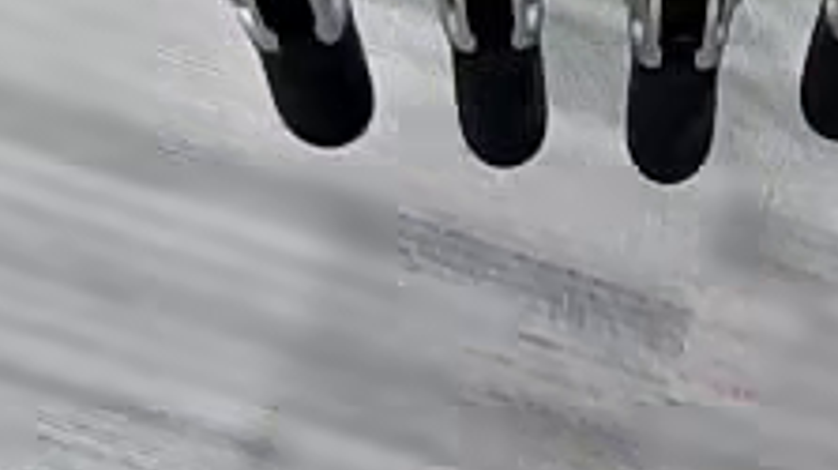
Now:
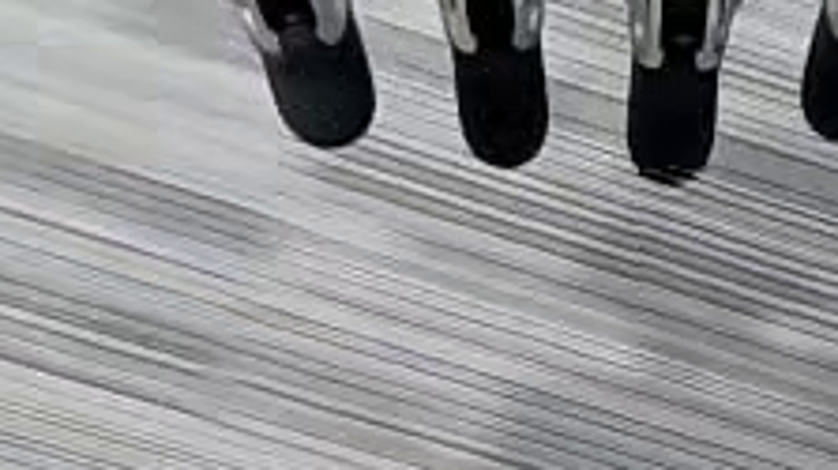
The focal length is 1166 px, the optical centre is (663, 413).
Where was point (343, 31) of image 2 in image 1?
on the gripper
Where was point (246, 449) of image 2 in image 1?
out of view
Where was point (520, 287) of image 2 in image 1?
out of view
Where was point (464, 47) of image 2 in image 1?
on the gripper
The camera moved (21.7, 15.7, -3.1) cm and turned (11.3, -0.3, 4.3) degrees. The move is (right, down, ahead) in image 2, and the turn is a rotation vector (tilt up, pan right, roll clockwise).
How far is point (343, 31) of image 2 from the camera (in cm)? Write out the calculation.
In image 1: it moves with the camera, so can't triangulate
Depth ≈ 16.4 cm
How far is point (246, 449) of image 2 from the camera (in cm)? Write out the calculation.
In image 1: out of view, so can't triangulate
Depth ≈ 62.0 cm
